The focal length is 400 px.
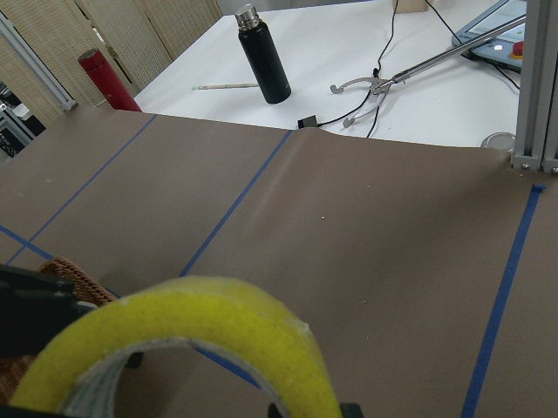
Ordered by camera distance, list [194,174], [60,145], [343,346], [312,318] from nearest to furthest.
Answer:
[343,346]
[312,318]
[194,174]
[60,145]

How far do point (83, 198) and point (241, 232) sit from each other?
0.42m

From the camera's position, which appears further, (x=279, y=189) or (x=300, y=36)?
(x=300, y=36)

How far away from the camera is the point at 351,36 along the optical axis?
1100 millimetres

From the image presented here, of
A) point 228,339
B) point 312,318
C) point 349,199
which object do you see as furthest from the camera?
point 349,199

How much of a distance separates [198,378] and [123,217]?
377mm

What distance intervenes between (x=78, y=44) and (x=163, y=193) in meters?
1.13

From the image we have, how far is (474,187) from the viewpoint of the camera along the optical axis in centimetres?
51.3

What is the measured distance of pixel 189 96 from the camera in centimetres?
120.8

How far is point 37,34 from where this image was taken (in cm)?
141.2

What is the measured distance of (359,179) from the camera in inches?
23.33

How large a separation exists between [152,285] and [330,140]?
36.6 cm

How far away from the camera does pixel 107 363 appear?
13.2cm

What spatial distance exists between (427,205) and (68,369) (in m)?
0.47

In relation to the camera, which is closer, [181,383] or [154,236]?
[181,383]

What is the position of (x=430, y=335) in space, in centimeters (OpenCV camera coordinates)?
(15.6, 13.2, 41.4)

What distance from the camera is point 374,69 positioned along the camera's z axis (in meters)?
0.95

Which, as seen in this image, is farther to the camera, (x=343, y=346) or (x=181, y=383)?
(x=181, y=383)

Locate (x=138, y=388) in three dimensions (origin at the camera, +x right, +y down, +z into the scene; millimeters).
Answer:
(-172, 222, 491)

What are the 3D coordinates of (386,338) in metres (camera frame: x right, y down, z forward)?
(0.114, 0.139, 0.428)

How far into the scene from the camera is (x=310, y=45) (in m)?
1.15

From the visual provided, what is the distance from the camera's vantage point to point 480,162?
1.760ft

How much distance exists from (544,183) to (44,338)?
524 millimetres
